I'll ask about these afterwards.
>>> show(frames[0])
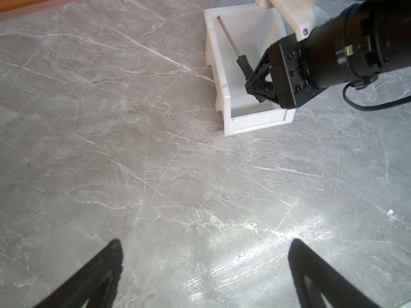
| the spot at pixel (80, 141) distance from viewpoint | 303 millimeters. |
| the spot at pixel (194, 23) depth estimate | 352 millimeters. |
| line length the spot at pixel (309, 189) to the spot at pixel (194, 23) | 376 millimeters. |
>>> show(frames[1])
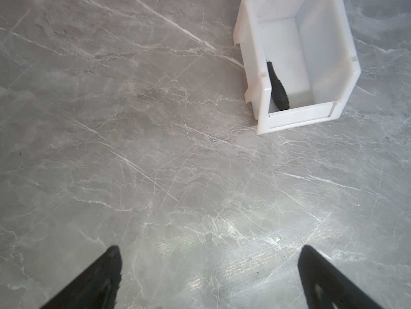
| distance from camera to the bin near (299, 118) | 246 millimeters. |
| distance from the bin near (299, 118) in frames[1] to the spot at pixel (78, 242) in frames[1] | 347 millimeters. |
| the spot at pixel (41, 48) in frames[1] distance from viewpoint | 286 millimeters. |
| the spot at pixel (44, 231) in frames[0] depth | 278 millimeters. |
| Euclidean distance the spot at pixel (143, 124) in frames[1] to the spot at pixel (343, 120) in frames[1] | 313 millimeters. |
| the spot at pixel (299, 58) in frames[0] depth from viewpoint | 176 millimeters. |
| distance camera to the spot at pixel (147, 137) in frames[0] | 309 millimeters. |
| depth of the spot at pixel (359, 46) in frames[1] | 295 millimeters. |
